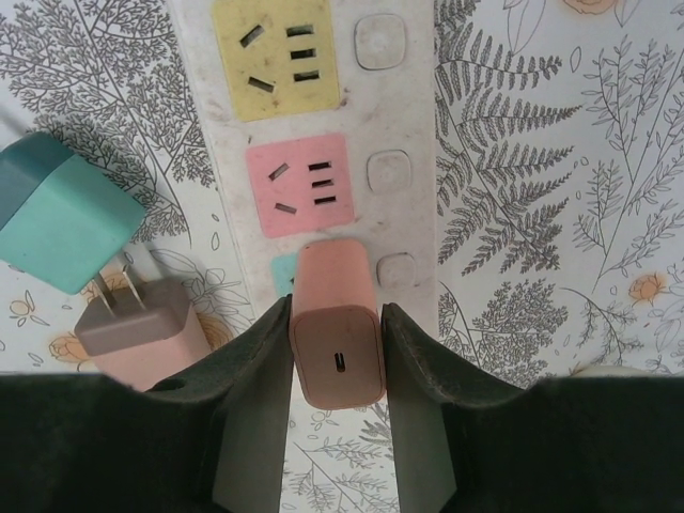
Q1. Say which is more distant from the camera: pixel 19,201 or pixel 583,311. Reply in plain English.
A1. pixel 583,311

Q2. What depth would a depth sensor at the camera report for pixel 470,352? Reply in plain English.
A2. About 0.242 m.

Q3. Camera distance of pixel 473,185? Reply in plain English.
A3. Estimated at 0.191 m.

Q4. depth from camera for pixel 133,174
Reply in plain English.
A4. Estimated at 0.165 m.

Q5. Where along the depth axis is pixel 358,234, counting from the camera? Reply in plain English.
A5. Around 0.159 m.

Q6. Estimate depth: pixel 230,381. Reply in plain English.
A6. Looks like 0.076 m.

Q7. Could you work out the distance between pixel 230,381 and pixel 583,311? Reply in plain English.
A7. Best guess: 0.229 m.

